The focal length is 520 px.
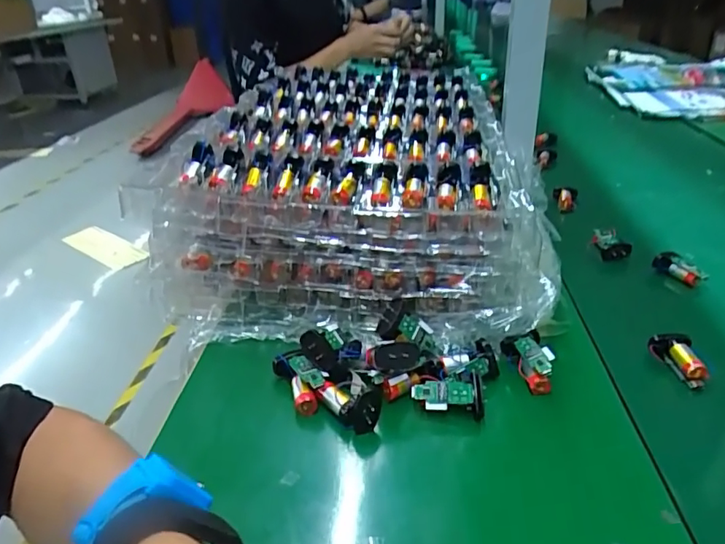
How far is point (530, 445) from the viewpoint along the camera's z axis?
466 mm

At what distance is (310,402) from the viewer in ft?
1.232

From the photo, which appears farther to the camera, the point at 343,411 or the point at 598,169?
the point at 598,169

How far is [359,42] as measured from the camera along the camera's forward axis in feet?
4.637

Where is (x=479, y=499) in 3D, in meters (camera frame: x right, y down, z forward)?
(0.108, 0.211, 0.477)

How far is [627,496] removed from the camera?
1.448 ft

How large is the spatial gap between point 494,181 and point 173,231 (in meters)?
0.268

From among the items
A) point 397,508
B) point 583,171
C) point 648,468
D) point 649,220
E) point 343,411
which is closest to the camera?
point 343,411

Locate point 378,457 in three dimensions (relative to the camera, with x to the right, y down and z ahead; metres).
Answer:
(0.015, 0.175, 0.488)

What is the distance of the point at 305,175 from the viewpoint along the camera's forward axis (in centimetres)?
45.4

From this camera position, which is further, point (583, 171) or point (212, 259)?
point (583, 171)

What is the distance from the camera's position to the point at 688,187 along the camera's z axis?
74.3 centimetres

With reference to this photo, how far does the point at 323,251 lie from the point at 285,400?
0.479 feet

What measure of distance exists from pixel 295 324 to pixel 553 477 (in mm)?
268

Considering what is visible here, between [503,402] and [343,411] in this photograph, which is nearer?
[343,411]

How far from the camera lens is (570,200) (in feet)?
2.363

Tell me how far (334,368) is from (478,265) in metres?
0.140

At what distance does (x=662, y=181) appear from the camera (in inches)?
29.88

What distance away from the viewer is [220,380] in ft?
1.519

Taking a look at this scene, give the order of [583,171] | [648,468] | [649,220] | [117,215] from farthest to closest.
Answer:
[117,215] > [583,171] > [649,220] > [648,468]

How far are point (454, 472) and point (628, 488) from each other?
14.8 cm

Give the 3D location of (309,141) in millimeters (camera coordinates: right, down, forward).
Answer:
(-55, -136, 538)

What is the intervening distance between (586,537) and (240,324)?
0.357m
